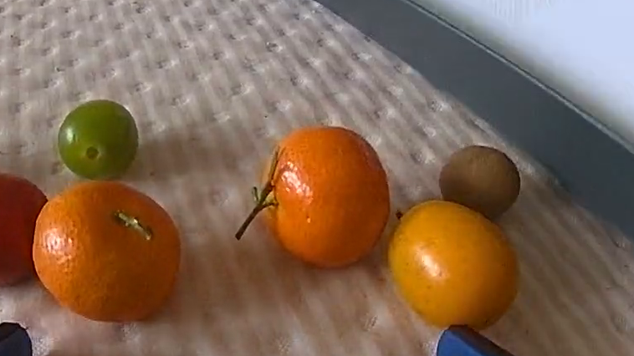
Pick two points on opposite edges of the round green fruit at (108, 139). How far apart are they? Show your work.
True size ≈ 2.7 cm
Opposite edges: (57, 139), (138, 139)
Size in the image = 138 - 57 = 81 px
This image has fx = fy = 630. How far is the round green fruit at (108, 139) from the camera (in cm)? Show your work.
Distance from the camera = focal length × true size / size in the image = 630 × 2.7 / 81 = 21.0 cm
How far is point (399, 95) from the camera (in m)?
0.253
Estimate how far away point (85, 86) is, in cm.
25.5
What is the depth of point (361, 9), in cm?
28.3
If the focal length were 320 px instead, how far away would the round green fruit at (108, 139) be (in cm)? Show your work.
Distance from the camera = focal length × true size / size in the image = 320 × 2.7 / 81 = 10.7 cm
